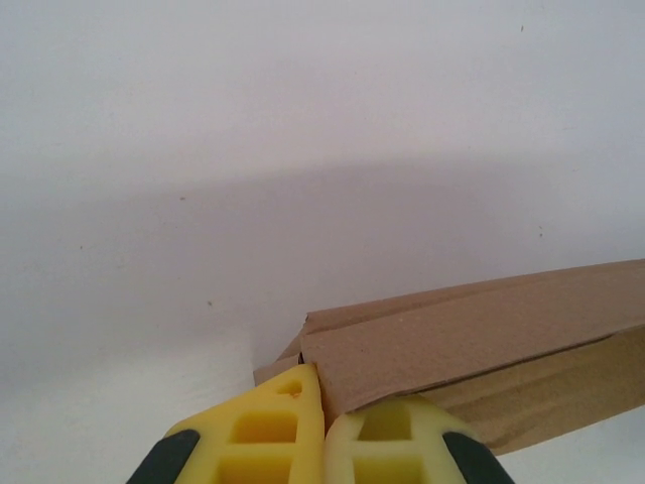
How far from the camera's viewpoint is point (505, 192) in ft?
0.829

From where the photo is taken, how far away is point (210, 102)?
211 mm

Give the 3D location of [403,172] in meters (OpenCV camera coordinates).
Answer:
(0.050, -0.041, 0.234)

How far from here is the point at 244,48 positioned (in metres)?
0.225

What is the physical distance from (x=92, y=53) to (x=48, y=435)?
178 mm

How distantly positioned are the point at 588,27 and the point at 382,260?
0.280m

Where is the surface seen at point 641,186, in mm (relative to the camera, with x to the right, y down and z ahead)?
(240, -42, 291)

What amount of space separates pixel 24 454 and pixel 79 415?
21mm

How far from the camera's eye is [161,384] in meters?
0.173

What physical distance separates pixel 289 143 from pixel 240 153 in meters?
0.028

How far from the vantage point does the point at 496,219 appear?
0.245 meters

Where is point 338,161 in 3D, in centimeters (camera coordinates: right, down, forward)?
(1.1, -4.5, 22.4)

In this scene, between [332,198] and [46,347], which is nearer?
[46,347]

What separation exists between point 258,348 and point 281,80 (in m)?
0.149

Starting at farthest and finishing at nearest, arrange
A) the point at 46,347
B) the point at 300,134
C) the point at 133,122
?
1. the point at 300,134
2. the point at 133,122
3. the point at 46,347

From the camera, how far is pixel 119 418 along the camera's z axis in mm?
165

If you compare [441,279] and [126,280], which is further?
[441,279]

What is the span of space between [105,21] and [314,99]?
11.7 centimetres

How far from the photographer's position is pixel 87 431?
161 mm

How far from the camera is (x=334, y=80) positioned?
23.6cm

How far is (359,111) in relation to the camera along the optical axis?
0.236 meters

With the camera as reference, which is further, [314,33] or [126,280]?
[314,33]

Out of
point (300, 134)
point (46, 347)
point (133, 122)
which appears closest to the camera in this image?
point (46, 347)
